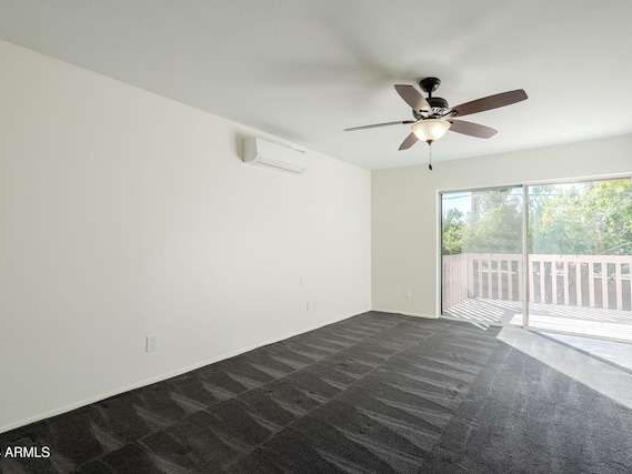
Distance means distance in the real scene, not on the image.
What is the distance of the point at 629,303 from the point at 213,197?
16.5ft

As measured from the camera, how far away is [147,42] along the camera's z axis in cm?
217

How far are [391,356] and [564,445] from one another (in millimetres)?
1670

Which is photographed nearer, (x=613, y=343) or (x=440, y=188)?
(x=613, y=343)

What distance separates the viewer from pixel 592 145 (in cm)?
396

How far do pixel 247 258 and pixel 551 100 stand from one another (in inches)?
130

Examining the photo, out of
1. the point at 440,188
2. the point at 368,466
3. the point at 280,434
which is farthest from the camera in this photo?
the point at 440,188

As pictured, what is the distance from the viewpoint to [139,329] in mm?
2788

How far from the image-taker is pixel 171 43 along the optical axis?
7.12 feet

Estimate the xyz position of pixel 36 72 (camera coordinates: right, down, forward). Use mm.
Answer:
(-1891, -1111, 2290)

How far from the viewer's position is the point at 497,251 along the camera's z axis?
4729mm

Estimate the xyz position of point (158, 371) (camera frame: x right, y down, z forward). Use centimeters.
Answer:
(-137, 117, 291)

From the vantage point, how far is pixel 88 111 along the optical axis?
252 cm

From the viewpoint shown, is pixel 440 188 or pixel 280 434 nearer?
pixel 280 434

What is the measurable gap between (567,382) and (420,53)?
9.64ft

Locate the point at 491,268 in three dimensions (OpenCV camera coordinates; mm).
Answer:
(2586, 459, 4781)

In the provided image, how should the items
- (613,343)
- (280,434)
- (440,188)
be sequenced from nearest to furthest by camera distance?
(280,434) → (613,343) → (440,188)

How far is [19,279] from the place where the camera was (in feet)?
7.26

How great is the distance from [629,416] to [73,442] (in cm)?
361

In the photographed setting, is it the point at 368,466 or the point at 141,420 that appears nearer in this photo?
the point at 368,466

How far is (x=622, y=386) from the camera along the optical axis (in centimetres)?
267

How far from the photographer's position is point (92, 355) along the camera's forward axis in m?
2.52

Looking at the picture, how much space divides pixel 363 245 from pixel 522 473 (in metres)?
4.13
